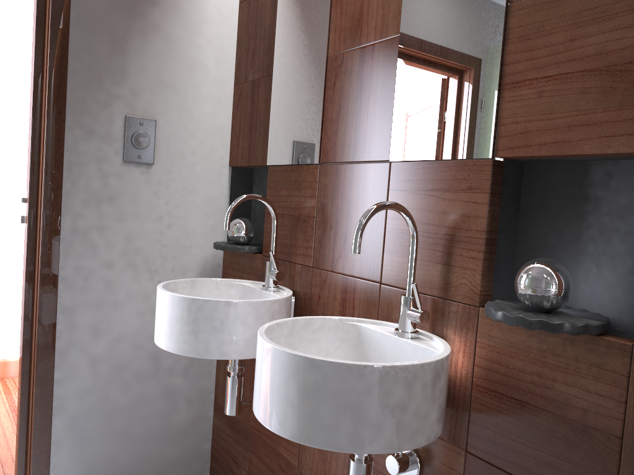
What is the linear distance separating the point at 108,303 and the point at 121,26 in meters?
0.97

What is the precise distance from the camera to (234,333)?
1.52 meters

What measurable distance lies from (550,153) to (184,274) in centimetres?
147

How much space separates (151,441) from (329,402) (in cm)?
138

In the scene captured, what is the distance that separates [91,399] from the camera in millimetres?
1964

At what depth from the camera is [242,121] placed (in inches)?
82.6

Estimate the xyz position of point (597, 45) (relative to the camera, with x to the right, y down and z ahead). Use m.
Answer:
(0.50, -0.34, 0.98)

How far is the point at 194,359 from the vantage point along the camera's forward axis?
2175 mm

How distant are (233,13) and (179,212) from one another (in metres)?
0.80

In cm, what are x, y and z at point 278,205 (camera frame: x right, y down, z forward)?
(-13, -11, 186)

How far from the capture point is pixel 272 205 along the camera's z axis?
5.80 feet

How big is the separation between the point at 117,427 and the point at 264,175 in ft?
3.59

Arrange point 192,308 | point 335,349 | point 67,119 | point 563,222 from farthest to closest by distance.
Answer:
point 67,119
point 192,308
point 335,349
point 563,222

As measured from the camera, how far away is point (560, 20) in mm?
1042

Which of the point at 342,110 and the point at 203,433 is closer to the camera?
the point at 342,110

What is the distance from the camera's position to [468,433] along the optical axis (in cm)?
119

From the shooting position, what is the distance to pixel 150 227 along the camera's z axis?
203cm

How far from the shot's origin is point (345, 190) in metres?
1.57

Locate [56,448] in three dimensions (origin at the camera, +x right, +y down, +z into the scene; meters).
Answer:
(-0.91, 0.73, 1.91)

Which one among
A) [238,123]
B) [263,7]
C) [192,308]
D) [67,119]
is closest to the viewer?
[192,308]

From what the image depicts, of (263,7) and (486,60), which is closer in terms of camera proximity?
(486,60)

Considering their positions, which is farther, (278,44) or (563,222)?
(278,44)

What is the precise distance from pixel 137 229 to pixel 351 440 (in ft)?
4.25
